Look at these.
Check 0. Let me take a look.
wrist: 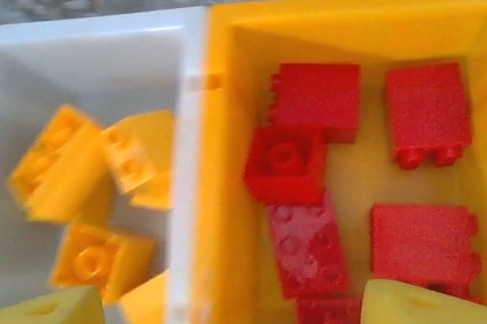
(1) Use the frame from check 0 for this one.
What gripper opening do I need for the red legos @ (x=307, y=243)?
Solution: 3.0 cm
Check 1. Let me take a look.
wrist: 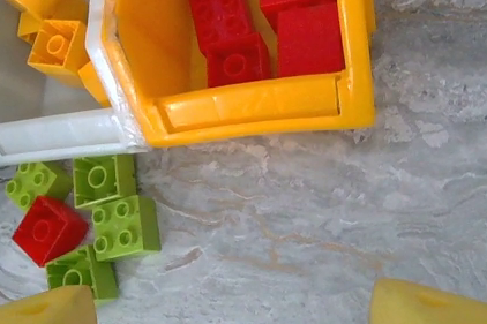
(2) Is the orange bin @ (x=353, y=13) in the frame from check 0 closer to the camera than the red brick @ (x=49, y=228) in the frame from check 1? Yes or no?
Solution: yes
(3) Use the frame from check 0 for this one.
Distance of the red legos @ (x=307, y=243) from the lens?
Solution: 21.0 cm
